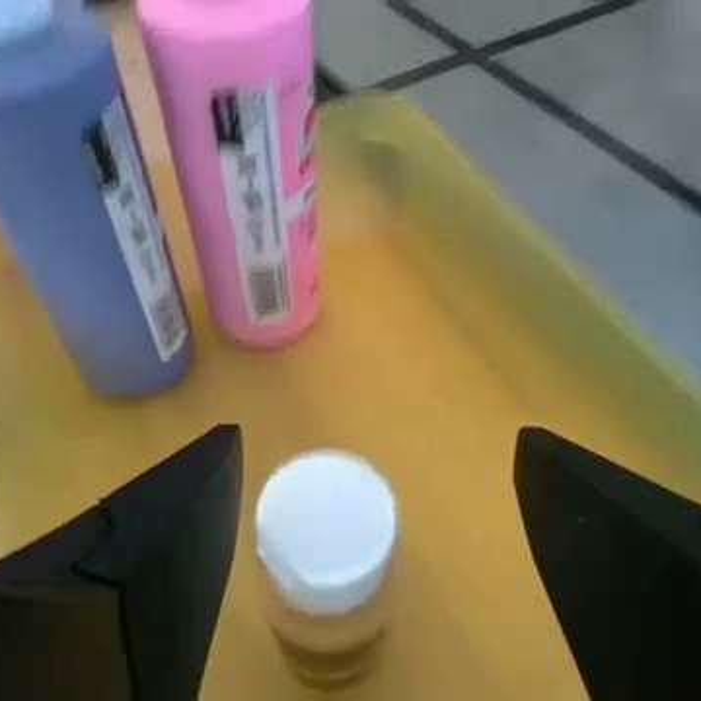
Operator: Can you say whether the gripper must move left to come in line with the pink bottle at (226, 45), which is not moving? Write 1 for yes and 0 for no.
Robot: 1
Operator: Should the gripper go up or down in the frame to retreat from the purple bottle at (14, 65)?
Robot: Down
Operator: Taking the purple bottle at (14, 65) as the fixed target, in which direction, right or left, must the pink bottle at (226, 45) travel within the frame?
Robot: Left
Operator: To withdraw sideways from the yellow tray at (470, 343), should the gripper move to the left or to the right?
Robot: Left
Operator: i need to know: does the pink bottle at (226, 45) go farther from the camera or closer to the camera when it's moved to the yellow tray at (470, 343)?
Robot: Farther
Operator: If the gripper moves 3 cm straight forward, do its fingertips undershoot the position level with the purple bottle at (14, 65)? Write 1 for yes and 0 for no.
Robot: 1
